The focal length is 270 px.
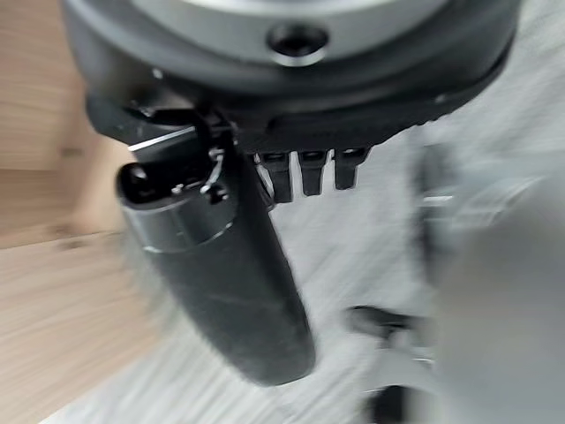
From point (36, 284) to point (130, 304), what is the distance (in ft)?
0.783

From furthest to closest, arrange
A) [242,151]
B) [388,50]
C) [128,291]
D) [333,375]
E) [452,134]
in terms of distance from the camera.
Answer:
[128,291] → [333,375] → [452,134] → [242,151] → [388,50]

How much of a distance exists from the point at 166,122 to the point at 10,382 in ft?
2.669

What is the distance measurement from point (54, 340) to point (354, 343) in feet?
2.368

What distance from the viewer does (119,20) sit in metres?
0.039

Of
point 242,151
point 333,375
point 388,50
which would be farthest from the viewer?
point 333,375

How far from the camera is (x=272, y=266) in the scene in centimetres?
7.3

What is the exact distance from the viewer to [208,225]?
0.061 metres

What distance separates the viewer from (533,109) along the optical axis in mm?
457

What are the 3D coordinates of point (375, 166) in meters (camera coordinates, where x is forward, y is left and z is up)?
(0.569, -0.200, 0.115)

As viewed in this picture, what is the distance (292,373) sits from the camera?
87 millimetres

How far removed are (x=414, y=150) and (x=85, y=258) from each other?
0.939 m

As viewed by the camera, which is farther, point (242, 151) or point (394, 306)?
point (394, 306)

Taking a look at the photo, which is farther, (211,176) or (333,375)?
(333,375)

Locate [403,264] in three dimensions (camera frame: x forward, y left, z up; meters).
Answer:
(0.566, -0.259, -0.094)

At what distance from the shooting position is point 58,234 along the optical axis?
0.788 meters

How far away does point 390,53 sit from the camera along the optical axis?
4.4cm

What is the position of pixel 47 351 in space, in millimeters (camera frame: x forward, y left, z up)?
(617, 550, -306)

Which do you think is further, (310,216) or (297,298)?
(310,216)

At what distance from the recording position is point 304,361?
0.087 meters

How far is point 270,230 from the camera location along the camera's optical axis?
0.242ft

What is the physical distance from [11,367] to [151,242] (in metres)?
0.801

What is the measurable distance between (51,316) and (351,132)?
882 millimetres
